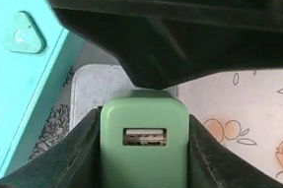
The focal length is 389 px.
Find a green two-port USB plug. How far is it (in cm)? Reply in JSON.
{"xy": [144, 166], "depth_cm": 10.9}
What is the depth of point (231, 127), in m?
0.191
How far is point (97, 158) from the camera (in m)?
0.119
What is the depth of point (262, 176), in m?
0.085
